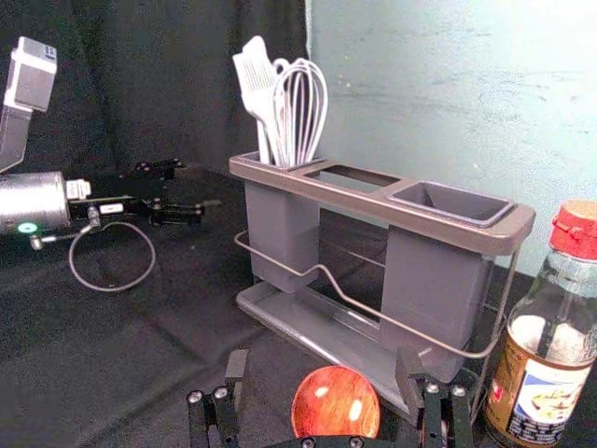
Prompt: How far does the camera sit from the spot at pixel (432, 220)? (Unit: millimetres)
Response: Approximately 206 mm.

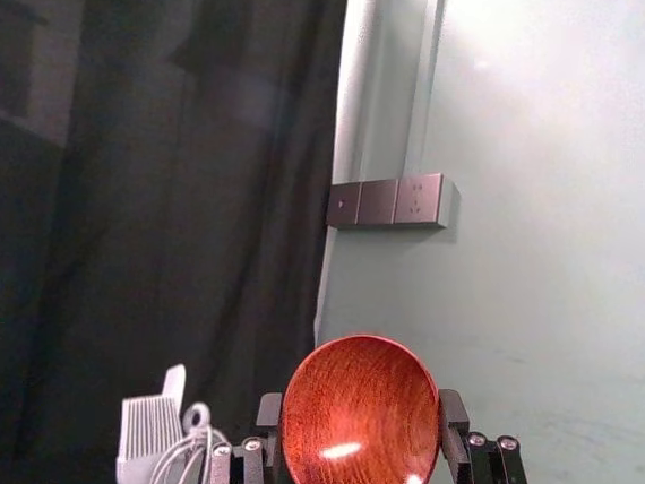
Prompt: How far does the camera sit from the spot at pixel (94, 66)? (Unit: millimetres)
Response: Approximately 713 mm.

